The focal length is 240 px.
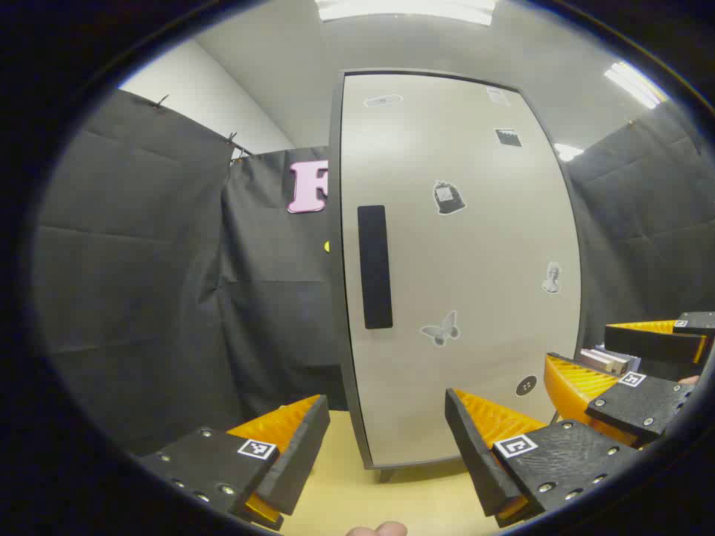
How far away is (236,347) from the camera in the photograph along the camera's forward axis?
0.898 meters

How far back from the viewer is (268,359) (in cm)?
89.7

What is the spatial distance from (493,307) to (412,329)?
11.6 centimetres

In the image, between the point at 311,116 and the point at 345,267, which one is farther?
the point at 311,116

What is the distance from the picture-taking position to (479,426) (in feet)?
0.243

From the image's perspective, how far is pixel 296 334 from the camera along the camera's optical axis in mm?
912

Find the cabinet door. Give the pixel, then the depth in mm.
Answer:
(458, 269), 281 mm

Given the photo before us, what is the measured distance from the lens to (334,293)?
290mm

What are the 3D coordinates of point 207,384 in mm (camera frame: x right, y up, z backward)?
(-635, -533, -727)

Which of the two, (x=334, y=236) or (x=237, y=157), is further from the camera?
(x=237, y=157)

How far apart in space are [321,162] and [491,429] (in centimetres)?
130.6

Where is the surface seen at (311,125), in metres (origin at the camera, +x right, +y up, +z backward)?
(-0.606, 1.981, -2.403)

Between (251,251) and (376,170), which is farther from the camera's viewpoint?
(251,251)

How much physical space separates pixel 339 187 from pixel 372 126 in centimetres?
13.0

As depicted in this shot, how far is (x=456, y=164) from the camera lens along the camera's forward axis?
0.943 ft

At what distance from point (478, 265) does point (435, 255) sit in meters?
0.061

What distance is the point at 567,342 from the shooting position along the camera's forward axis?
25.9 centimetres

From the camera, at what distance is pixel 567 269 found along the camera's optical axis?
264 mm
